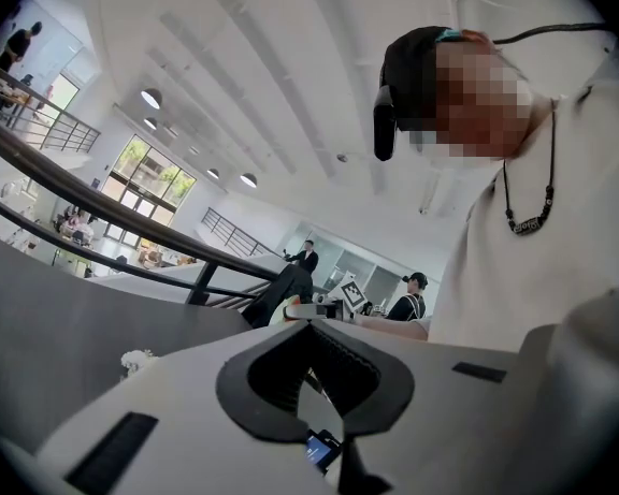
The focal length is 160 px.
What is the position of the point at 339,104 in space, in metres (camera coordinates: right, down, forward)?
(0.473, -2.284, 2.048)

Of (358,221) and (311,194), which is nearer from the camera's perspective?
(358,221)

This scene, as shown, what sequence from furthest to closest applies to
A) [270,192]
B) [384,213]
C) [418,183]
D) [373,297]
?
1. [270,192]
2. [373,297]
3. [384,213]
4. [418,183]

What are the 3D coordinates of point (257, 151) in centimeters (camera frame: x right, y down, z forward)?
(-159.5, -290.9, 436.9)

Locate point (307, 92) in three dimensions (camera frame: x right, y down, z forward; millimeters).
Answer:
(-30, -2613, 2090)

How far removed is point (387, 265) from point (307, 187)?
3.258 meters

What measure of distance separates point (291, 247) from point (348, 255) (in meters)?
1.844

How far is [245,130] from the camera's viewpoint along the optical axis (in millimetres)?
3566

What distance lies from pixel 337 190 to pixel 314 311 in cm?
432.2

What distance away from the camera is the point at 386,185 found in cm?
316.3

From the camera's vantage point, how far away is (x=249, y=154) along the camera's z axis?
4512 mm

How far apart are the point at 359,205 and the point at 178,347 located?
3993mm

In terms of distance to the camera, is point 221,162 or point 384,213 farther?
point 221,162

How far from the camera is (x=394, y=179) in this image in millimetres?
2839

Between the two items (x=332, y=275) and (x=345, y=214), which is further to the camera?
(x=332, y=275)

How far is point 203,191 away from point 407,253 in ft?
24.590

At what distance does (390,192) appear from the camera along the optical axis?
327.7cm

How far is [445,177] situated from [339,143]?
206.4 cm

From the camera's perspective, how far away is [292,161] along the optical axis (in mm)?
4372

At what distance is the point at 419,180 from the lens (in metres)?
2.422

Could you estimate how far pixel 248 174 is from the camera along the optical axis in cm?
379.3

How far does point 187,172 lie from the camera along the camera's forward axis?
5.349 meters

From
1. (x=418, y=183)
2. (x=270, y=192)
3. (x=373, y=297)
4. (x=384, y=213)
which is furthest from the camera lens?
(x=270, y=192)
